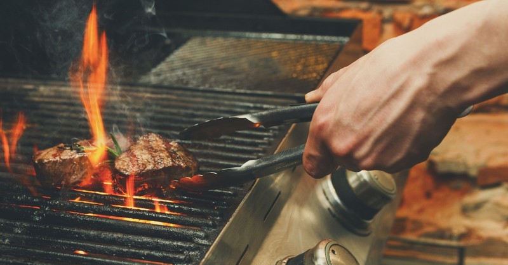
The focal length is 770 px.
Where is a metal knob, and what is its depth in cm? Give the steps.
Location: (358, 197)
Edges: (329, 205), (395, 186)
Span in pixels = sqrt((395 - 329)^2 + (205 - 186)^2) = 69 px
Physical span: about 6.2 cm
Distance from the camera = focal length * physical span / span in pixels = 770 * 6.2 / 69 = 69.2 cm
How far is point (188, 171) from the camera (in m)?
0.642
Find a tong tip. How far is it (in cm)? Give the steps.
Location: (196, 182)
Edges: (171, 183), (216, 182)
Span in pixels = sqrt((216 - 171)^2 + (183 - 182)^2) = 45 px
Physical span: about 3.6 cm
Distance from the camera = focal length * physical span / span in pixels = 770 * 3.6 / 45 = 61.6 cm
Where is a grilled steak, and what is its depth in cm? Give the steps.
Location: (70, 164)
Edges: (35, 172), (129, 145)
Span in pixels = sqrt((129 - 35)^2 + (172 - 145)^2) = 98 px
Physical span: about 8.1 cm
Distance from the camera = focal length * physical span / span in pixels = 770 * 8.1 / 98 = 63.6 cm
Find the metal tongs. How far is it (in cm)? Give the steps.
Location: (254, 164)
Edges: (175, 182), (472, 106)
Span in pixels = sqrt((472 - 175)^2 + (182 - 106)^2) = 307 px
Physical span: about 24.5 cm
Distance from the camera = focal length * physical span / span in pixels = 770 * 24.5 / 307 = 61.4 cm
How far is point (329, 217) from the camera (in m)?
0.681
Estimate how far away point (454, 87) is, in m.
0.509
